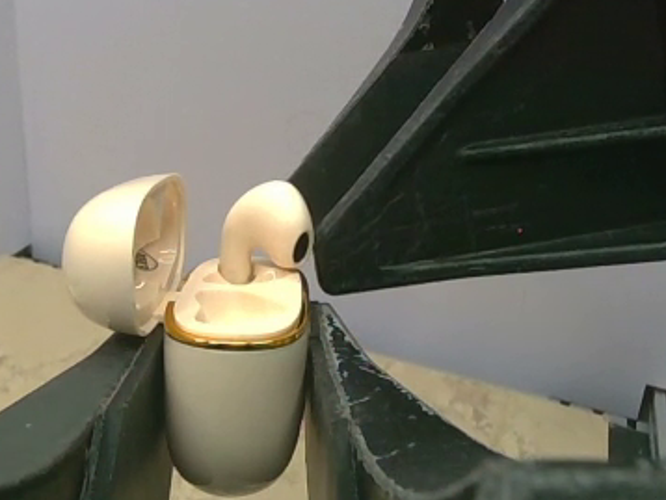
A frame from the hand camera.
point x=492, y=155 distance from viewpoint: 5.5 inches.
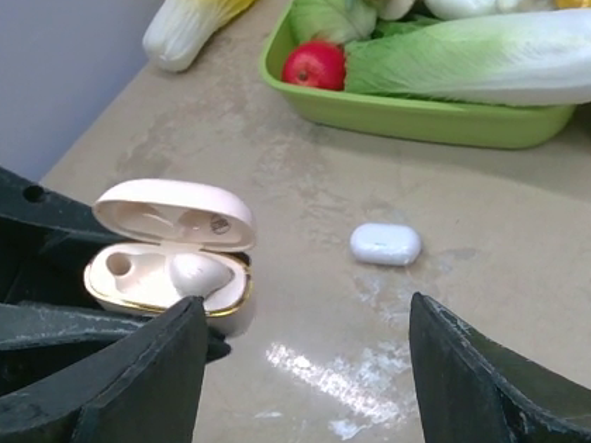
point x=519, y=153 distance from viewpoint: 21.5 inches.
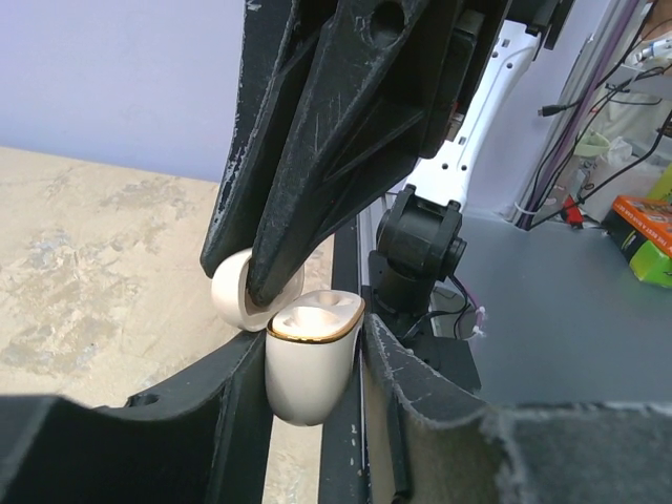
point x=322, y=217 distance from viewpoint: 5.1 inches.
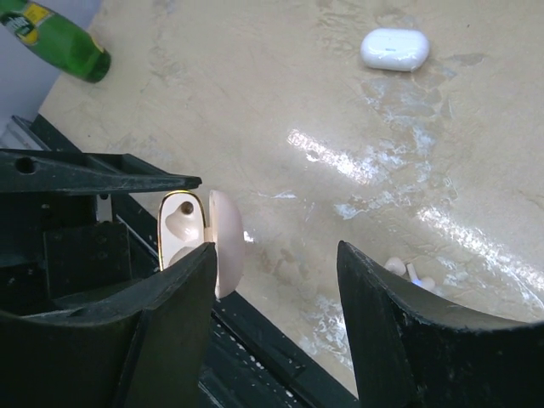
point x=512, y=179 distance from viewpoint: 11.4 inches.
